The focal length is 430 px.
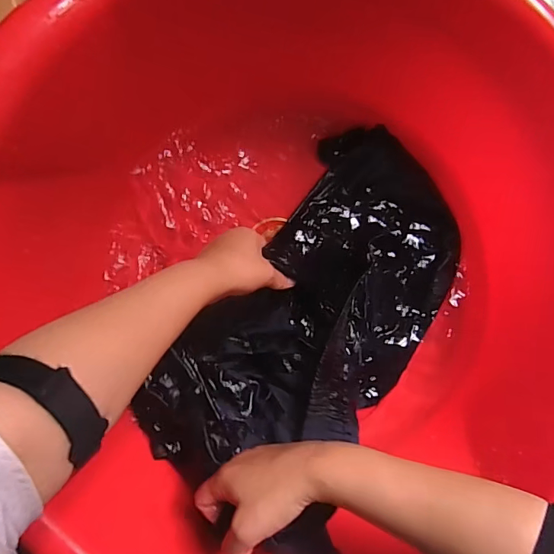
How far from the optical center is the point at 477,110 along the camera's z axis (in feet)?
1.413

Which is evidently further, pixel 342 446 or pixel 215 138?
pixel 215 138

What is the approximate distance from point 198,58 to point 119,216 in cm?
18.7

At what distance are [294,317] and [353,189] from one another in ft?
0.544

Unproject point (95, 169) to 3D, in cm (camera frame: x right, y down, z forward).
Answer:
(-17.2, -10.2, 43.5)

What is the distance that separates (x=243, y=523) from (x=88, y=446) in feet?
0.417

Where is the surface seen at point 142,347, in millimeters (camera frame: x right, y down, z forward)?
(-90, 49, 301)

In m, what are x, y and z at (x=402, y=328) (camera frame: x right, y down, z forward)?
(0.151, 0.063, 0.508)

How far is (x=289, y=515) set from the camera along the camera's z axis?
317 millimetres

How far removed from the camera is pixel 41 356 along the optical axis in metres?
0.248

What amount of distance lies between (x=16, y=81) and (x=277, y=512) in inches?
13.95

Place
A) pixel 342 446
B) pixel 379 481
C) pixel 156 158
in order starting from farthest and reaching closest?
pixel 156 158 → pixel 342 446 → pixel 379 481

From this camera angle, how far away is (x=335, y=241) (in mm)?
496

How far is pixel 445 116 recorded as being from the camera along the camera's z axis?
1.516ft

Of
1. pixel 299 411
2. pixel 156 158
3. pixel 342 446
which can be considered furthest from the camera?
pixel 156 158

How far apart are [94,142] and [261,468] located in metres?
0.322

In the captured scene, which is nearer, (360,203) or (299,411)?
(299,411)

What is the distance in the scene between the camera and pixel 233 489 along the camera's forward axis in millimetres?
335

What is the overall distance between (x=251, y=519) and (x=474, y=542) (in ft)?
0.501

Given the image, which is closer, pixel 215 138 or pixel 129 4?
pixel 129 4

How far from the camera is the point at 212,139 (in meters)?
0.519

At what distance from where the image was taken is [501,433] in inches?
16.84

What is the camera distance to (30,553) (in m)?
0.315
